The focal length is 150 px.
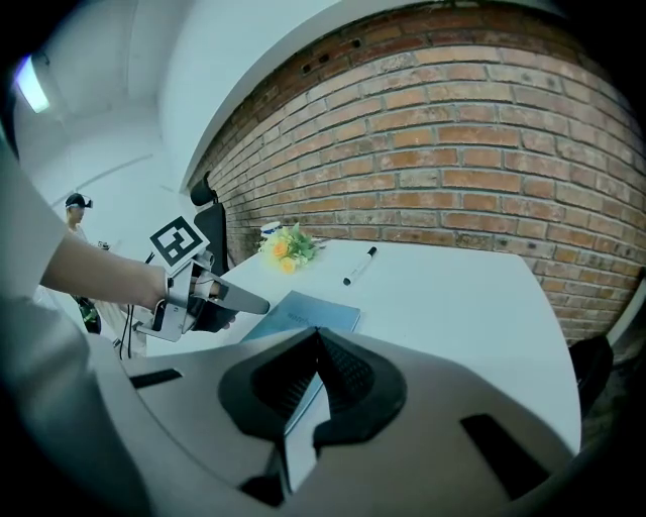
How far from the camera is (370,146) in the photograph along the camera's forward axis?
40.0 cm

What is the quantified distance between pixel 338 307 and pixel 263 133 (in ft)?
2.646

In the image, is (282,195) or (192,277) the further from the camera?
(282,195)

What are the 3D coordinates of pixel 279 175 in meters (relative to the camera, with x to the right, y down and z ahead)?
(-0.196, -0.378, 0.668)

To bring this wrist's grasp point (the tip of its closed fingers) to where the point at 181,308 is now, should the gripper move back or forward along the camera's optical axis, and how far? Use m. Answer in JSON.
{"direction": "forward", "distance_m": 0.040}

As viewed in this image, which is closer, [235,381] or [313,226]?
[235,381]

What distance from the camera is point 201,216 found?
899mm

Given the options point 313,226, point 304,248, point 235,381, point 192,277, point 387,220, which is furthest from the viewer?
point 313,226

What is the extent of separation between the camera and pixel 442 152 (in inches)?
11.70

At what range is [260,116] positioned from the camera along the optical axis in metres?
0.547

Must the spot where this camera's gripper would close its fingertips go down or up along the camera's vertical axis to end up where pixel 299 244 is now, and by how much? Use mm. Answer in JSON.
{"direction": "up", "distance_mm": 79}

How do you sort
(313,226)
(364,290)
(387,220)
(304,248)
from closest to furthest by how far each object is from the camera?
1. (364,290)
2. (304,248)
3. (387,220)
4. (313,226)

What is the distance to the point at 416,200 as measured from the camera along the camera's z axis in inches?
15.88

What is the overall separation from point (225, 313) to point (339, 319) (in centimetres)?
17.3

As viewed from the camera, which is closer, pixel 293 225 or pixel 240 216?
pixel 293 225

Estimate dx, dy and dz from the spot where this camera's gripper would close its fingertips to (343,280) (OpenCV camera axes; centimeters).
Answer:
(5.4, -0.1, 19.5)

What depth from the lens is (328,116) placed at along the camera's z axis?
414 mm

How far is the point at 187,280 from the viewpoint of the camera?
0.145 meters

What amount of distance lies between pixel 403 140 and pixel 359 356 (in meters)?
0.509

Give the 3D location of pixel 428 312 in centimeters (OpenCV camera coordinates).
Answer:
(16.5, 8.9, 19.6)

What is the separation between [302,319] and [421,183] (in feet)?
1.535

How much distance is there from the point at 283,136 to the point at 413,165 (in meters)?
0.525

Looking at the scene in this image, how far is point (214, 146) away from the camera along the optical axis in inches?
34.39

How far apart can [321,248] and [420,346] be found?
1.208ft

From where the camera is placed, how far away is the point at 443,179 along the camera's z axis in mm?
329

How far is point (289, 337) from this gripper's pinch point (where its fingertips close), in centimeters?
2.0

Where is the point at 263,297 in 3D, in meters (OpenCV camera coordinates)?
(-0.127, 0.097, 0.326)
